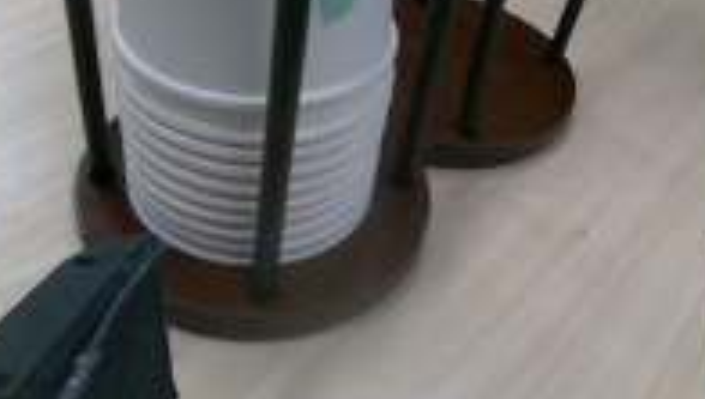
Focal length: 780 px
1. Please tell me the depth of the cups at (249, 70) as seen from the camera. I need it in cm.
17.4
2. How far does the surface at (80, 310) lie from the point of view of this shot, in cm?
7.7
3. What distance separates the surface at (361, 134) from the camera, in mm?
200
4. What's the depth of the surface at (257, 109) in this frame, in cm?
17.9
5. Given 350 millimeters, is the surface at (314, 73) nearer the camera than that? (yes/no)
Yes
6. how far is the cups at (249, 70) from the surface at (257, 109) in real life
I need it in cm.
1.0
